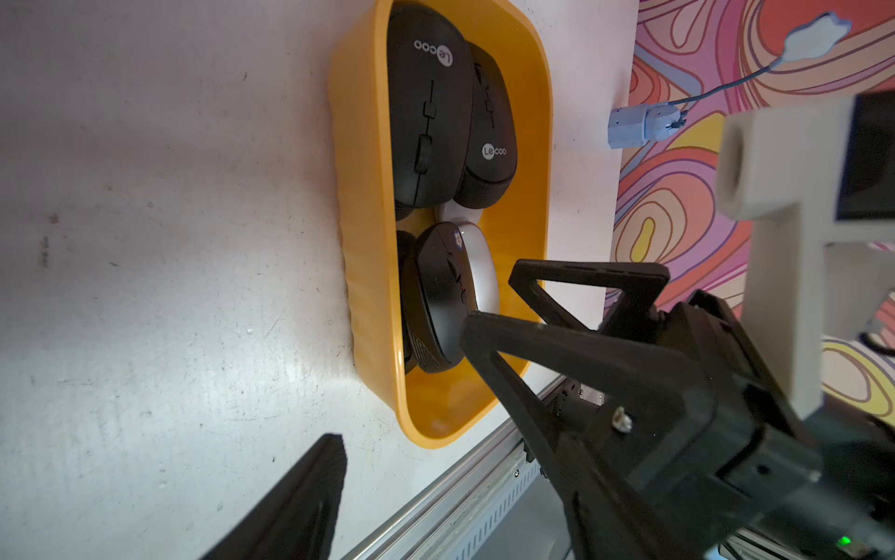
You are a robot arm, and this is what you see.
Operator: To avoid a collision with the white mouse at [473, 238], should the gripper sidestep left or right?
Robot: Left.
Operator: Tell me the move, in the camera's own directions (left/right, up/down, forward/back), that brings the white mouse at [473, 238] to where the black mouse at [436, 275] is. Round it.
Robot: 0.03 m left / 0.03 m down / 0.05 m back.
